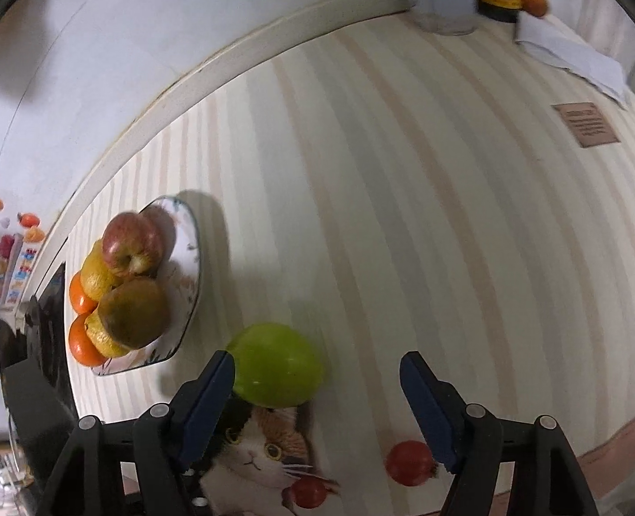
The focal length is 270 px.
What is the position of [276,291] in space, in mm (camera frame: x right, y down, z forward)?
(-31, 25, 204)

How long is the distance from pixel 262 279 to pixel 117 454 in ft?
0.54

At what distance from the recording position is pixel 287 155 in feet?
0.75

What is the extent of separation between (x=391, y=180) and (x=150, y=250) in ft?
0.70

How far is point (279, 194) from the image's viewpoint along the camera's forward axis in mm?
222

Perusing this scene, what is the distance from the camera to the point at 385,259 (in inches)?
7.09

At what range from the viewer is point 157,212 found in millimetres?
249

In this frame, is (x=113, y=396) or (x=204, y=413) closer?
(x=204, y=413)

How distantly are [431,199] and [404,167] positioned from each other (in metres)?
0.03

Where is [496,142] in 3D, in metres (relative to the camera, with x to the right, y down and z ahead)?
(0.138, -0.094, 0.167)

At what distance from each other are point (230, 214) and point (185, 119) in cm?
19.8

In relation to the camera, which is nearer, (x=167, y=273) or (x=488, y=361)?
(x=488, y=361)

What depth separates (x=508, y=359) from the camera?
0.446ft

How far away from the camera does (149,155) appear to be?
1.069 feet

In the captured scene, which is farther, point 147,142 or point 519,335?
point 147,142

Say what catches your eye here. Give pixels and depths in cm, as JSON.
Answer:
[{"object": "plate", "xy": [186, 265], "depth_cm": 23.1}]

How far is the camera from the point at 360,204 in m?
0.20

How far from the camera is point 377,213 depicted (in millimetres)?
189
